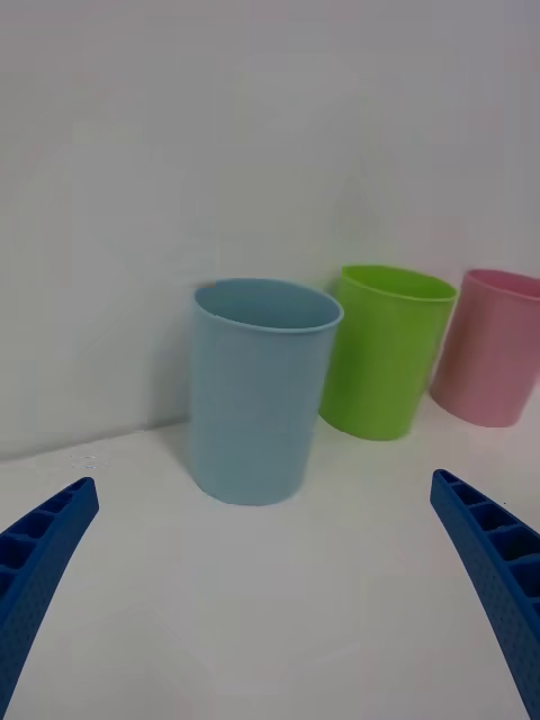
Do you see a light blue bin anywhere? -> yes
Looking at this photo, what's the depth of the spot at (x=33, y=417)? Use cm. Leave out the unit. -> 53.7
